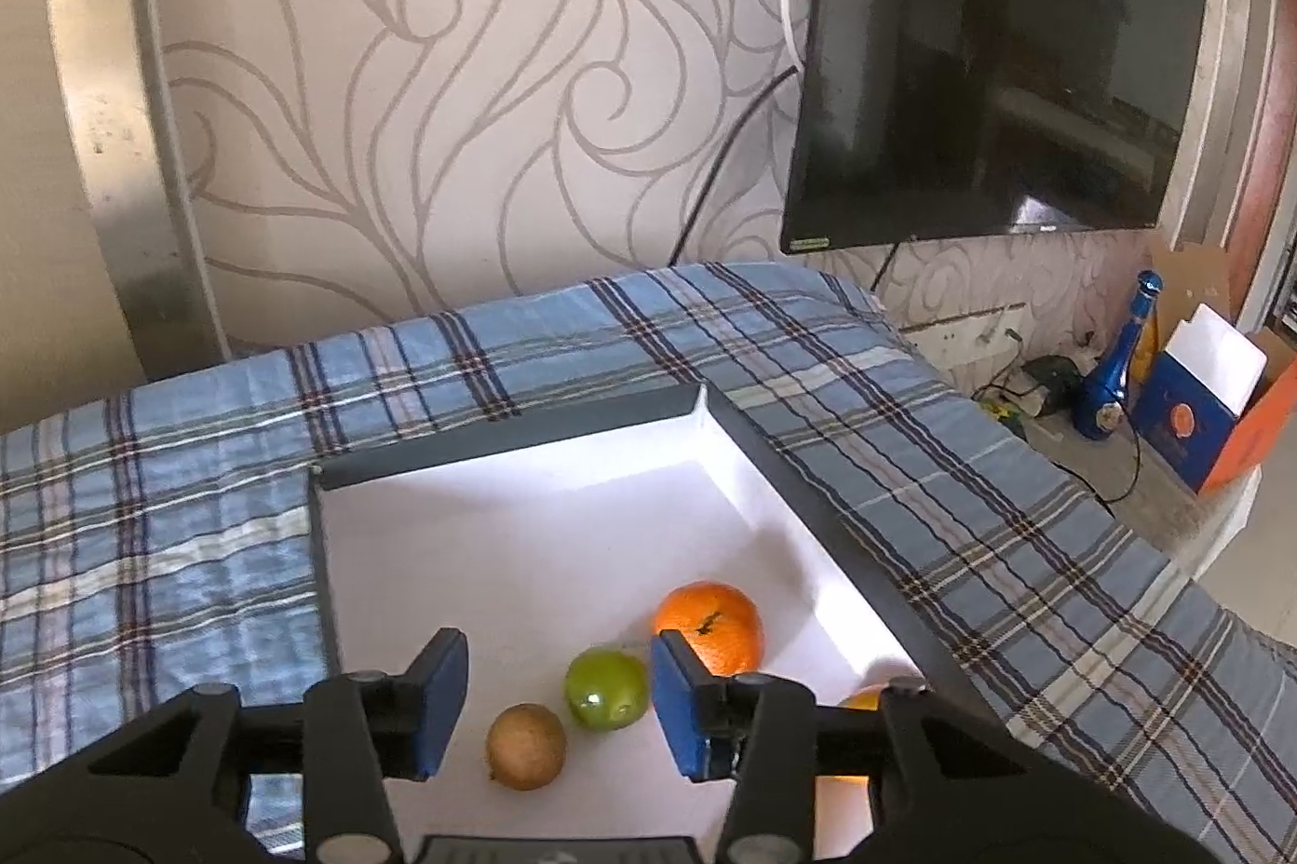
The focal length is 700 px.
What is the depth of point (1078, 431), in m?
0.950
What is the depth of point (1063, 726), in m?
0.198
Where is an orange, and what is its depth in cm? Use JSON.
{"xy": [709, 628], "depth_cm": 20.5}
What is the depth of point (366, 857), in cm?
6.0
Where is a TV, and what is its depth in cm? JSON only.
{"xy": [982, 68], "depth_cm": 47.8}
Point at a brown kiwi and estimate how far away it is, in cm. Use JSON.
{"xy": [526, 745], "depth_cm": 18.6}
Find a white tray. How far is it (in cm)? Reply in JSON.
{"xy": [545, 543], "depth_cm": 27.2}
